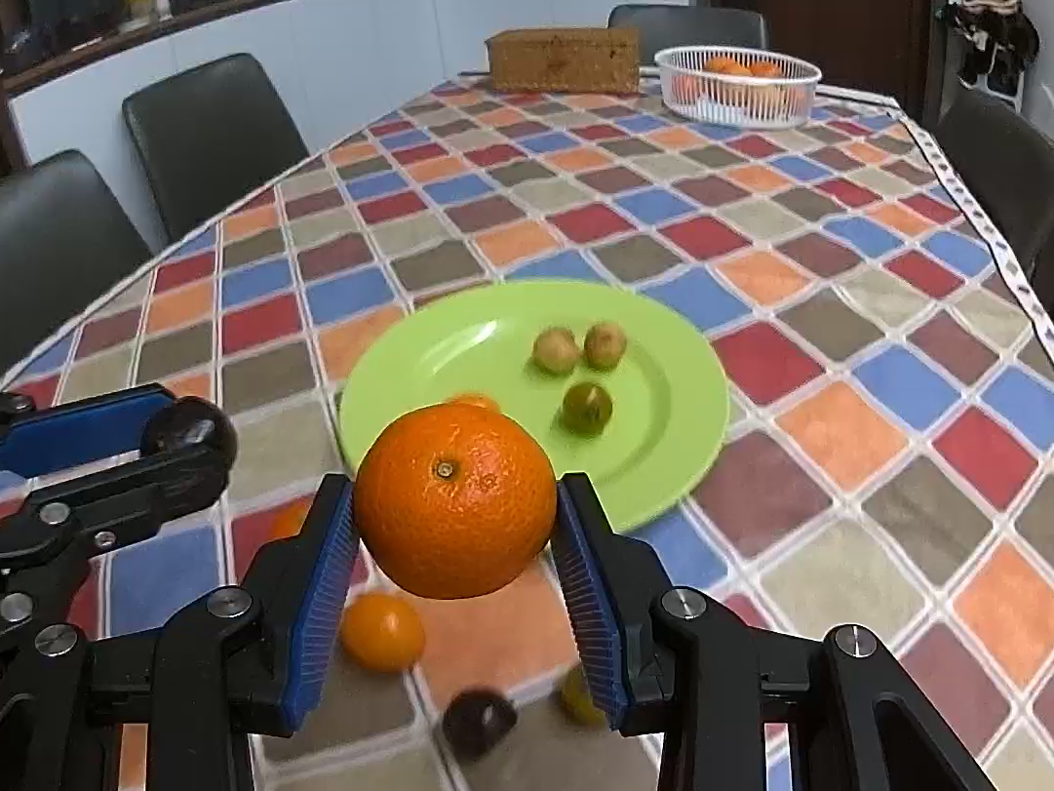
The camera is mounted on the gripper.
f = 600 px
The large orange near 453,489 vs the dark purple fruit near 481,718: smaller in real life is the dark purple fruit.
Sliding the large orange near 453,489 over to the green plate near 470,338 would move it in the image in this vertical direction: up.
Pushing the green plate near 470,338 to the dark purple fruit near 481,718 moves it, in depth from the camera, closer
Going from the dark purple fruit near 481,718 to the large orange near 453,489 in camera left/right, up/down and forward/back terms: 0.4 inches to the left, 4.4 inches up and 3.1 inches back.
